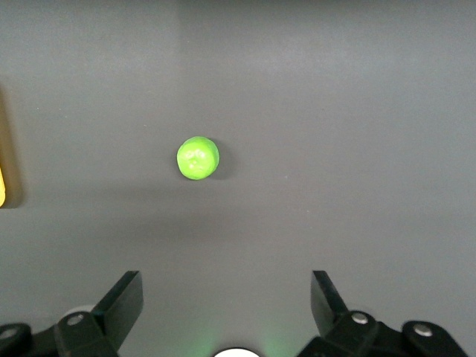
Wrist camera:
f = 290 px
Does the apple at (197, 158) surpass 20 centimetres in width?

No.

Please tell me the depth of the apple at (197, 158) as seen from the camera. In centimetres, please. Tell me briefly.

49.5 centimetres or so.

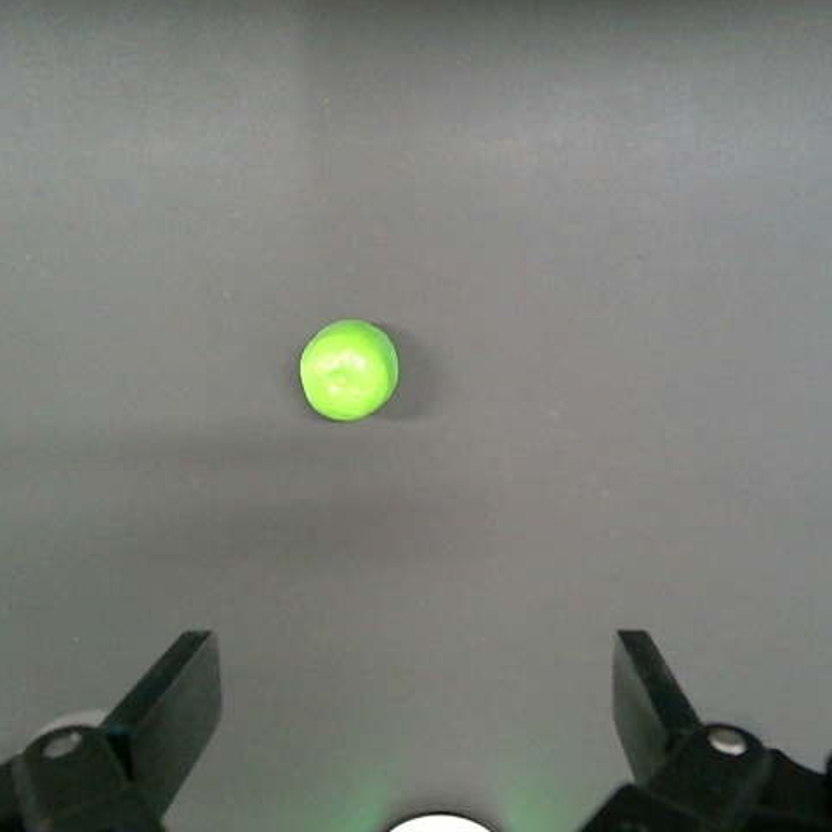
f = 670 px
Does the green apple at (348, 370) surpass 5 centimetres in width?

Yes.

Please tell me the depth of the green apple at (348, 370) as seen from the camera. In centimetres, please. Tell me briefly.

49.6 centimetres or so.

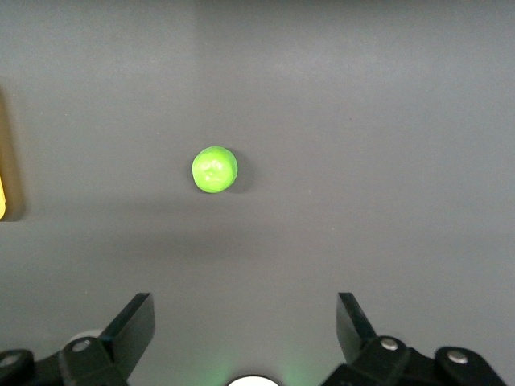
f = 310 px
Please tell me the depth of the apple at (214, 170) as seen from the camera. In centimetres, please. Tell me briefly.

49.4 centimetres or so.

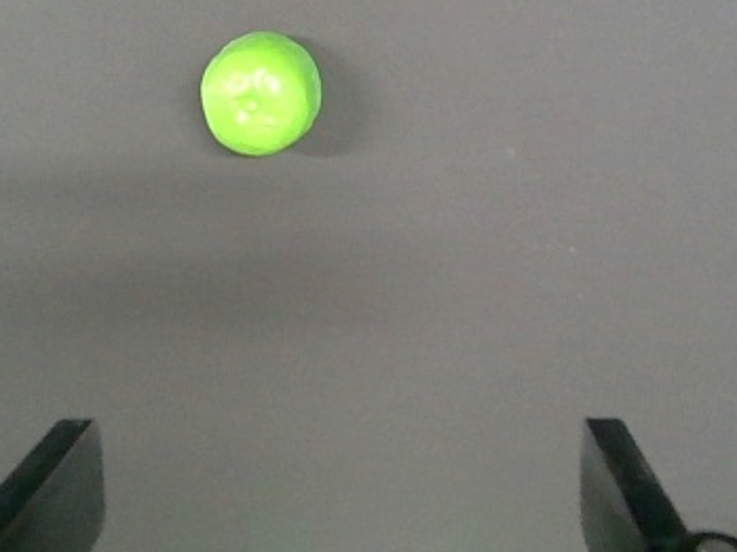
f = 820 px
Please tell me the depth of the apple at (262, 94) as seen from the camera. In centimetres, please. Tell me briefly.

49.2 centimetres or so.

